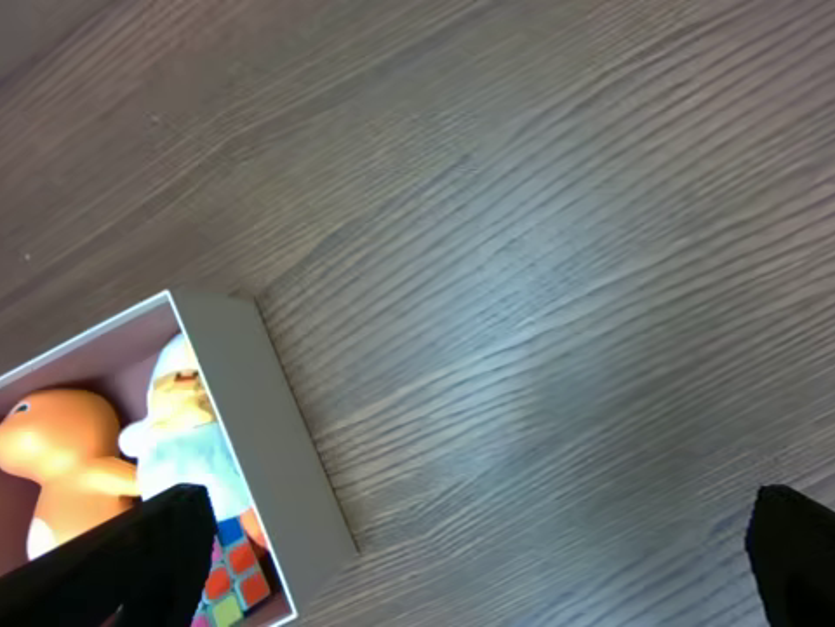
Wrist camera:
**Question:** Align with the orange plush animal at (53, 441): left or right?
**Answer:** The orange plush animal at (53, 441) is positioned to the gripper's left.

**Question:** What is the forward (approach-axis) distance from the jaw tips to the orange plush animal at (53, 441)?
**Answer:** Along the gripper's pointing direction, the orange plush animal at (53, 441) lies ahead of the fingertips by 21.9 centimetres.

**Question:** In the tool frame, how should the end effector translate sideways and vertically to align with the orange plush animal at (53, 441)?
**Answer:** To center the orange plush animal at (53, 441) on the tool axis, the gripper moves 27.1 centimetres to the left and 15.5 centimetres down.

